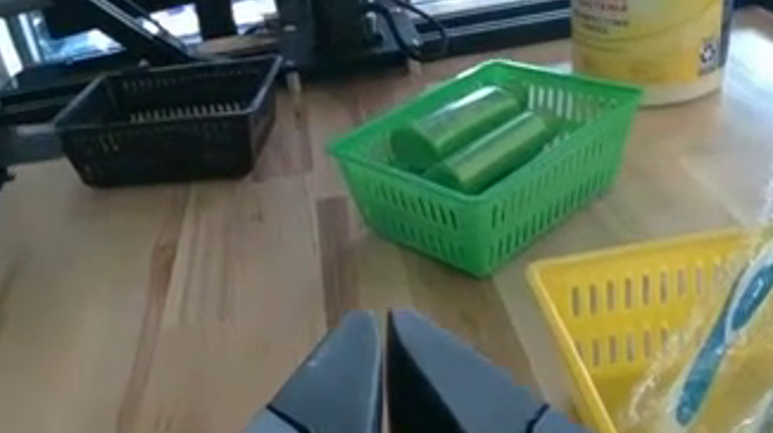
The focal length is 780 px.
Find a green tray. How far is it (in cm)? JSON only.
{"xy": [469, 229], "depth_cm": 37.7}
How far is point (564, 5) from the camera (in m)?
0.704
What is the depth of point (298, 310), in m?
0.398
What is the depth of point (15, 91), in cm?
73.5
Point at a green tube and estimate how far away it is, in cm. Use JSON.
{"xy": [426, 141], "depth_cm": 42.5}
